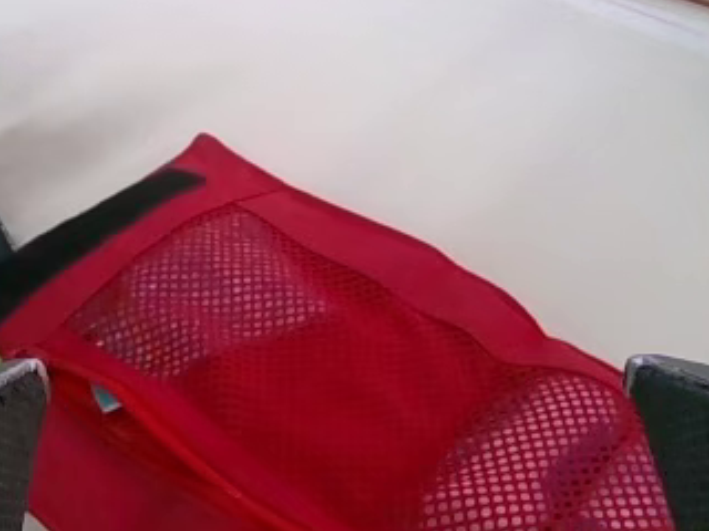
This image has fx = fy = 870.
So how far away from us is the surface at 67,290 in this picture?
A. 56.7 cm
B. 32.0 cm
B
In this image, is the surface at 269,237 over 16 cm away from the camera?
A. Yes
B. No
A
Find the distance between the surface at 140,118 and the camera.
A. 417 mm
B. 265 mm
A
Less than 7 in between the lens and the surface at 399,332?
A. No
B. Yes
A
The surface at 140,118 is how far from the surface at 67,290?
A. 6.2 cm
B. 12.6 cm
B
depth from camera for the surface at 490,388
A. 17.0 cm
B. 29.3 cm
B
